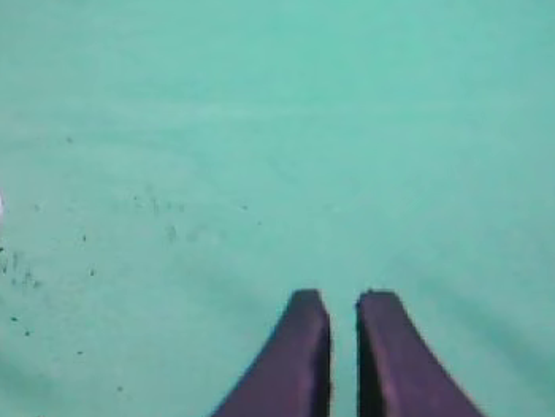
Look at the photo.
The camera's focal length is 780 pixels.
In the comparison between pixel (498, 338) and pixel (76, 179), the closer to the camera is pixel (498, 338).
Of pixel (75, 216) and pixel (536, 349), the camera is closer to pixel (536, 349).
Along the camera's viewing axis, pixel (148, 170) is 13.7 inches out.
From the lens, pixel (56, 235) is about 12.8 inches away.
